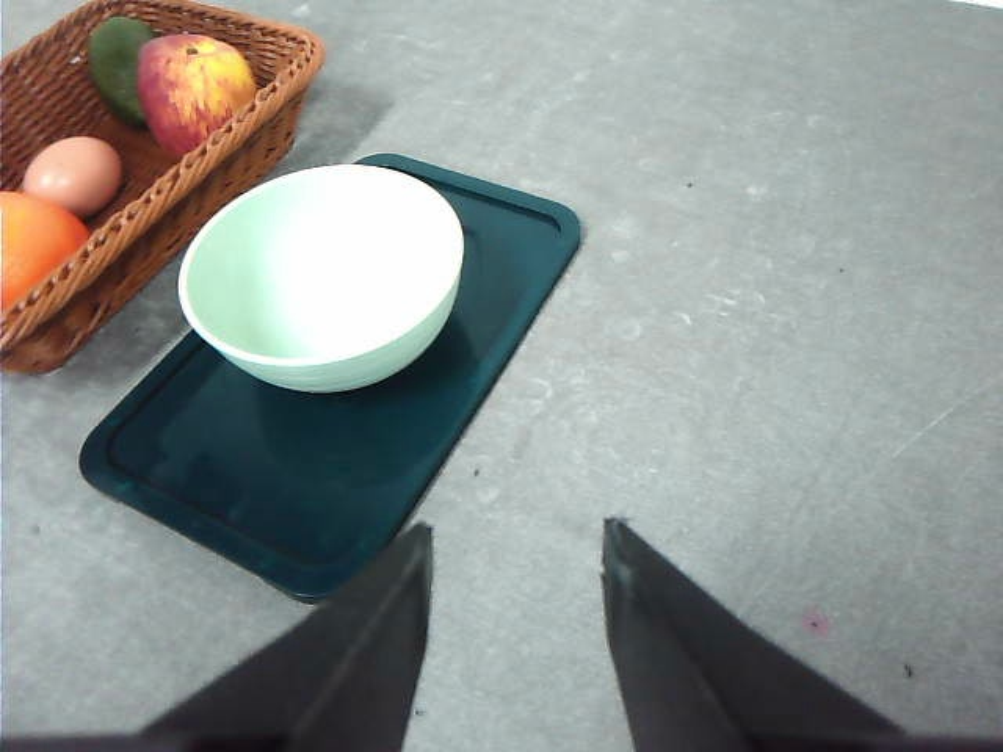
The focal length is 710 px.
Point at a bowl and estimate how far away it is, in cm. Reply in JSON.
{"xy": [325, 274], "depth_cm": 38.7}
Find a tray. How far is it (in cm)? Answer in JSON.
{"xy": [315, 472], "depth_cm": 33.9}
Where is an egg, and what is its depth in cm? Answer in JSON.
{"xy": [72, 174], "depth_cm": 41.3}
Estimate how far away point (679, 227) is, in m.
0.431
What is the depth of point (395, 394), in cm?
36.4
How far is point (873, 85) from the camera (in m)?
0.507
